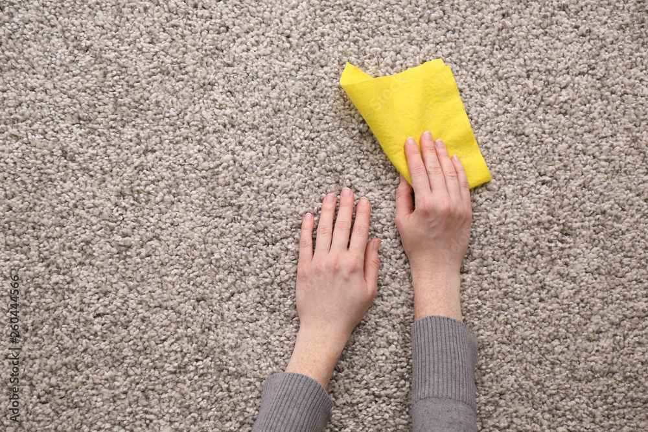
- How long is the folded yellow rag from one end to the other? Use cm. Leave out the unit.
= 17.5
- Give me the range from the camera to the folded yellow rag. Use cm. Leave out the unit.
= 54.4
